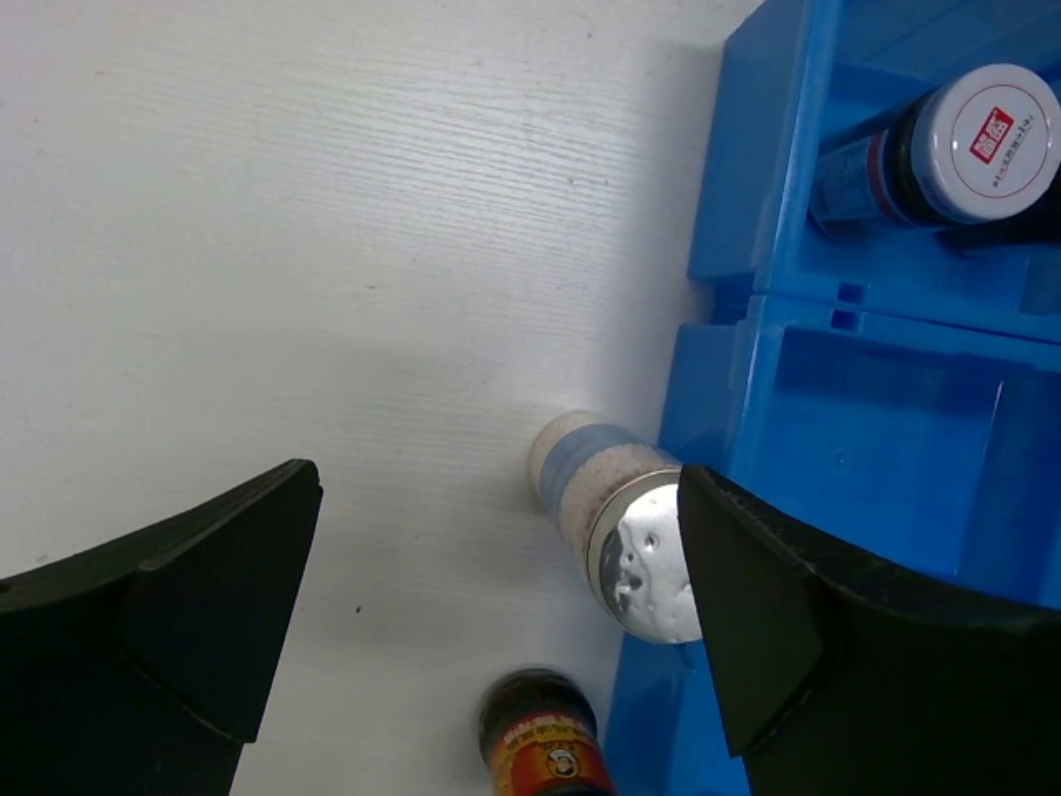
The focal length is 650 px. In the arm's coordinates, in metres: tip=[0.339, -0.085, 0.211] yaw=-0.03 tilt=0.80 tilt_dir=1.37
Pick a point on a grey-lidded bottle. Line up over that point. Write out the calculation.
Grey-lidded bottle: pixel (978, 141)
Going straight down, the gripper lands at: (447, 399)
Gap right in the image ≈ 0.210 m
Gap up in the image ≈ 0.111 m
Image right, in the arm's axes = (cos(yaw), sin(yaw)) = (cos(-0.03), sin(-0.03)) = (1.000, -0.030)
Image up, in the arm's axes = (-sin(yaw), cos(yaw)) = (0.030, 1.000)
Move = gap right * image right + gap up * image up = 0.210 * (1.000, -0.030) + 0.111 * (0.030, 1.000) = (0.213, 0.105) m
New position = tip + move = (0.339, -0.085) + (0.213, 0.105) = (0.552, 0.020) m
Length of the move = sqrt(0.213^2 + 0.105^2) = 0.237 m
Already lined up (within 0.02 m)? 0.237 >= 0.02, so no
